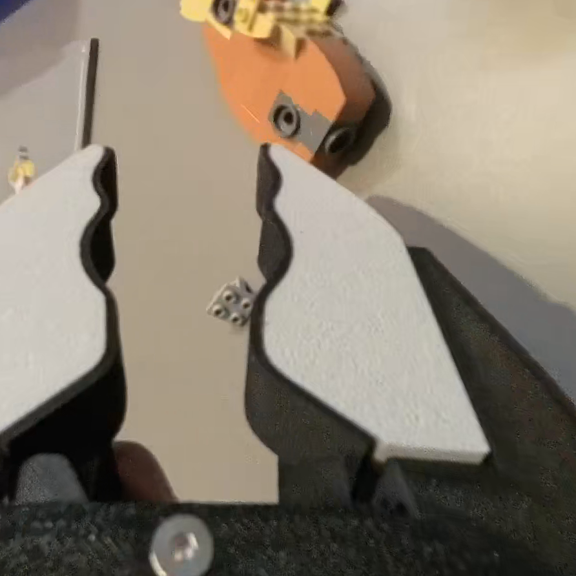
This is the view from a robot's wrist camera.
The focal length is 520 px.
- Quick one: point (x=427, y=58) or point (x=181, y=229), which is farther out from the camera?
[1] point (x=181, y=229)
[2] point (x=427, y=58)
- [1] point (x=181, y=229)
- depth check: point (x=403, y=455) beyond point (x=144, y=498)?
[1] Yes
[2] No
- [2] No
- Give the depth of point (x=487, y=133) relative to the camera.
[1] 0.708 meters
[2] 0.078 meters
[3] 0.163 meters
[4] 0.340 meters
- [3] 0.163 meters
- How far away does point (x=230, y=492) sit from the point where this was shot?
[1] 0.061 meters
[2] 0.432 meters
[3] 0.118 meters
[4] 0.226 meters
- [4] 0.226 meters
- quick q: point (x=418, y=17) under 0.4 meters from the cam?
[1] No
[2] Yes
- [2] Yes
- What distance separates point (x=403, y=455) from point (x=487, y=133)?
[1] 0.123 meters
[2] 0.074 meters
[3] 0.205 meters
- [1] 0.123 meters
